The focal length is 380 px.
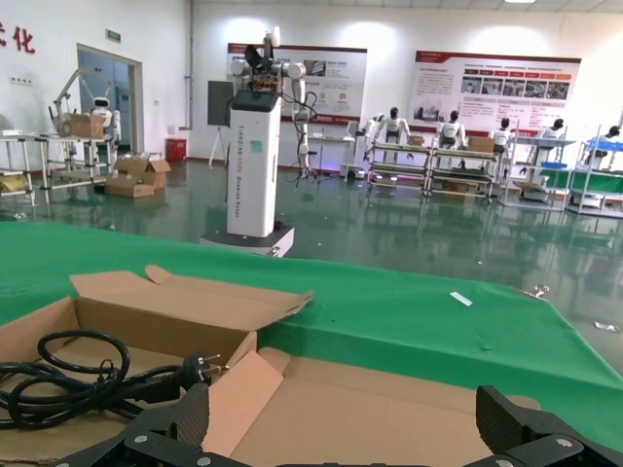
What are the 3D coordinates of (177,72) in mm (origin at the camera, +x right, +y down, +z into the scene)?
(-2357, -2835, 6569)

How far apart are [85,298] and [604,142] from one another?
20.560ft

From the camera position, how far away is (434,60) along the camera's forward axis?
590.8 cm

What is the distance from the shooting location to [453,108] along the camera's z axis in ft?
19.72

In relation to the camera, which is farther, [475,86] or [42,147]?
[475,86]

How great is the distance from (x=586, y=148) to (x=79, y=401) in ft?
20.94

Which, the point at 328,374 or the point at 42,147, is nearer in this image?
the point at 328,374

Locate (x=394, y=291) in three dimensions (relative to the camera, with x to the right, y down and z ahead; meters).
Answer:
(0.146, 0.100, 0.688)

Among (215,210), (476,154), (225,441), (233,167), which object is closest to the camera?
(225,441)

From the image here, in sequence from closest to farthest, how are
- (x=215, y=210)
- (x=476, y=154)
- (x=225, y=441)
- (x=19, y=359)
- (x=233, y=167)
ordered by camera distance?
(x=225, y=441) → (x=19, y=359) → (x=233, y=167) → (x=215, y=210) → (x=476, y=154)

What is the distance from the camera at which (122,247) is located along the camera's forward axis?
0.82m

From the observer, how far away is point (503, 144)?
5.47 meters

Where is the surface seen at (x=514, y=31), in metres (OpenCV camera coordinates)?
(2.995, -3.048, 5.623)

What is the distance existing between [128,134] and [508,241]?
5674 mm

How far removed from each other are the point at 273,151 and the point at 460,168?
4.08 metres

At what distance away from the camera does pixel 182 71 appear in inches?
261.68

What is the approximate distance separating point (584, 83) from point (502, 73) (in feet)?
3.82

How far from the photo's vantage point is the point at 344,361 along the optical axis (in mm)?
489

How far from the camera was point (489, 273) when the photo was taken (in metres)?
3.01

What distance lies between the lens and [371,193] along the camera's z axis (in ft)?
18.40

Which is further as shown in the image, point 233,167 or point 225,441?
point 233,167

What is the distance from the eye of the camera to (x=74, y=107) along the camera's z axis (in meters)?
5.01

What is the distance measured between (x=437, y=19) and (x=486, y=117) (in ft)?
5.46
